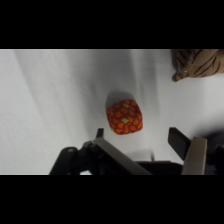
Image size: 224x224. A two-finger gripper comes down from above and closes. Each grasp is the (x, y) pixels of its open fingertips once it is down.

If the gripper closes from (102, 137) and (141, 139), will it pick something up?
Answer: No

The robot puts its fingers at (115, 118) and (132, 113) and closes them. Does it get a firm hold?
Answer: No

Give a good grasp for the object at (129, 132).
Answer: [[102, 121], [145, 111]]

